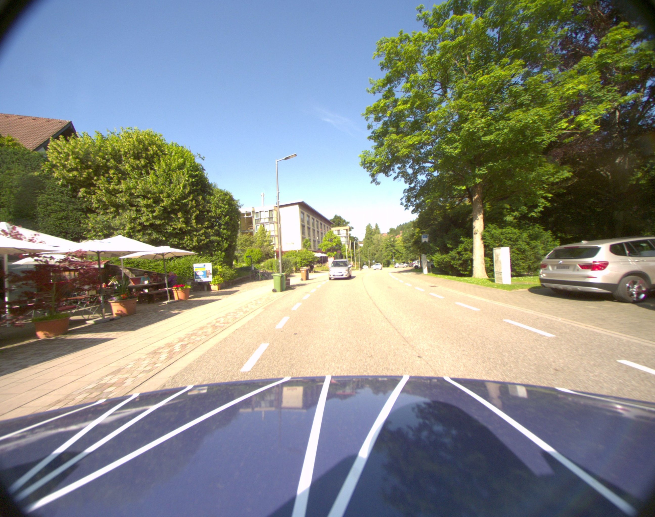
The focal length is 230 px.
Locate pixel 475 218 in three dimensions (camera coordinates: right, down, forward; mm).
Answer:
(9354, -2695, 14703)

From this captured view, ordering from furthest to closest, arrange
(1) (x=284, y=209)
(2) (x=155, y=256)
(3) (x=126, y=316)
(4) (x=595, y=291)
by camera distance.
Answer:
(1) (x=284, y=209)
(2) (x=155, y=256)
(3) (x=126, y=316)
(4) (x=595, y=291)

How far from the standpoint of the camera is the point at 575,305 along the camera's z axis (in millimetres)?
6701

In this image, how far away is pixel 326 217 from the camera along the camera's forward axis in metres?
71.5

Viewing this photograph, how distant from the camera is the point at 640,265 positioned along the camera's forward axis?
5.88 m

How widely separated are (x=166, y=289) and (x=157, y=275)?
7.09 feet

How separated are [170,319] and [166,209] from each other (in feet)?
29.8

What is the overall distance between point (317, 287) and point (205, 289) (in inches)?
254

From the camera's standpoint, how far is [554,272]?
22.9ft

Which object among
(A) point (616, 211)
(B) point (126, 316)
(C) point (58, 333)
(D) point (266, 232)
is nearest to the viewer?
(C) point (58, 333)

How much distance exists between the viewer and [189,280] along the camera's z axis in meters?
13.6

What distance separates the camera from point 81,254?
5.75m

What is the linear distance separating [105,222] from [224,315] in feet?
36.7

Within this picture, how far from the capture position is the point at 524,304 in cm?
723

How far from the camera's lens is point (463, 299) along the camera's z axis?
8.62 meters

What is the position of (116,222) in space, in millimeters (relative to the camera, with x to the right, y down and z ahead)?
(-11837, -2156, 12826)

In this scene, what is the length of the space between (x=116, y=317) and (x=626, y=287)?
14.2 metres

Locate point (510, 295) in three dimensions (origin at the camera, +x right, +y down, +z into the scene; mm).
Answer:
(6757, 1278, 8555)

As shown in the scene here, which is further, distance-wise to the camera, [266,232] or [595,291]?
[266,232]

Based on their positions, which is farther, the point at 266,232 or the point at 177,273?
the point at 266,232

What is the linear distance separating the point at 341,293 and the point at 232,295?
5.61 m

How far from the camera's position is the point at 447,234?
19.0 meters

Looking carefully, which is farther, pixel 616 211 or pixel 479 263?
pixel 616 211
